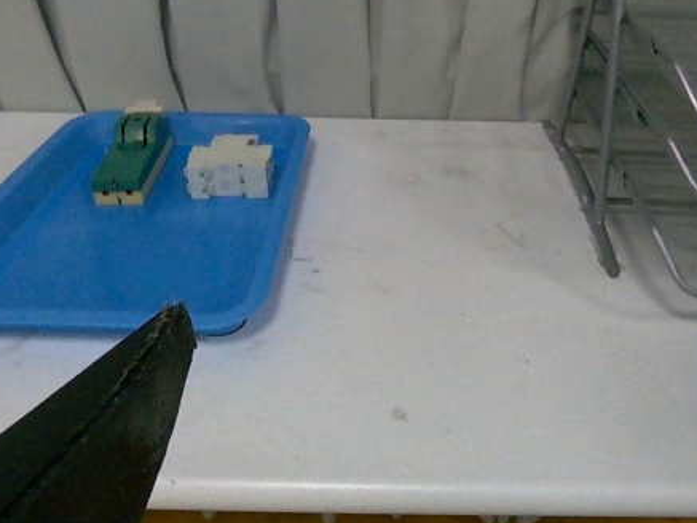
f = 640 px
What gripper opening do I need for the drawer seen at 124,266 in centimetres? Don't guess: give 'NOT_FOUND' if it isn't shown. NOT_FOUND
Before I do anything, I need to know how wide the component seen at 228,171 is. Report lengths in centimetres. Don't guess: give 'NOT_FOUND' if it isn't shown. 8.0 cm.
